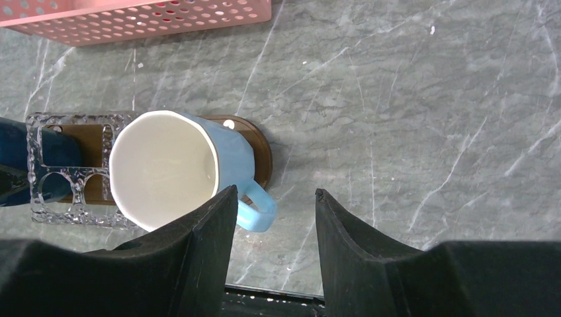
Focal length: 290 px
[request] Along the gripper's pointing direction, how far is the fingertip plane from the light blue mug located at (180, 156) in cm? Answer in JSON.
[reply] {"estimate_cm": 8.0}
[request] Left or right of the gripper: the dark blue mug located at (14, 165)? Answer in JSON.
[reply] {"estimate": "left"}
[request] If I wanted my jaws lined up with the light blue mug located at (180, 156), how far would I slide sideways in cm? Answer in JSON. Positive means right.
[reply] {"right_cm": -8.7}
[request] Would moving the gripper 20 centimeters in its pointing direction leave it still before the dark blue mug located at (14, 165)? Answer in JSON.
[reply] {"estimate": false}
